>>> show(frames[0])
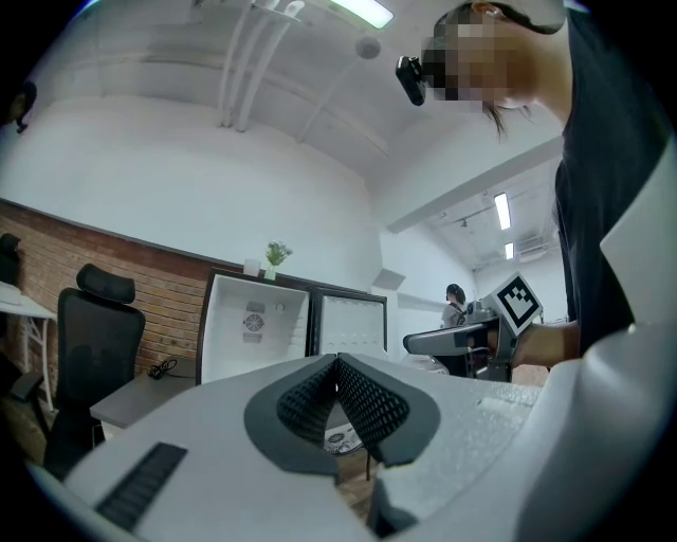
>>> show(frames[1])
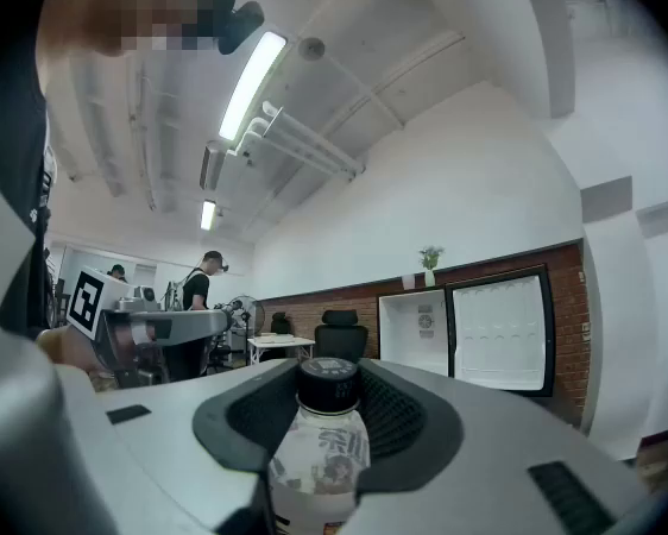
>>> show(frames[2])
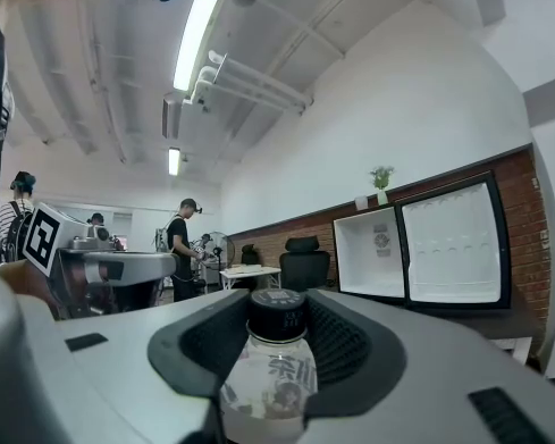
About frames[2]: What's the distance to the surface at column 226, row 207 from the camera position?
4.66 meters or so.
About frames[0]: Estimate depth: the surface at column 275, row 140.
1.46 meters or so.
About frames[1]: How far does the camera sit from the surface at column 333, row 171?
About 2.14 meters from the camera.
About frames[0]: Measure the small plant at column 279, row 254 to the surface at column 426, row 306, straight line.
2.50 meters
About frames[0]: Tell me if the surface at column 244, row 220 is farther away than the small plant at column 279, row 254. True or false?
true
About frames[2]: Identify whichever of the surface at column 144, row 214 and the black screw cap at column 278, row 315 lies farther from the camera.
Farther: the surface at column 144, row 214
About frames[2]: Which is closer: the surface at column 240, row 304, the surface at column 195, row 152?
Should be the surface at column 240, row 304.
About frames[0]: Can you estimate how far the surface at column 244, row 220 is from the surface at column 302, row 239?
Approximately 0.50 meters.
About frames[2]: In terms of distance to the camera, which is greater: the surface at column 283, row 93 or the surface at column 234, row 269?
The surface at column 234, row 269 is further.
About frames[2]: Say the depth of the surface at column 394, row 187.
Approximately 1.15 meters.
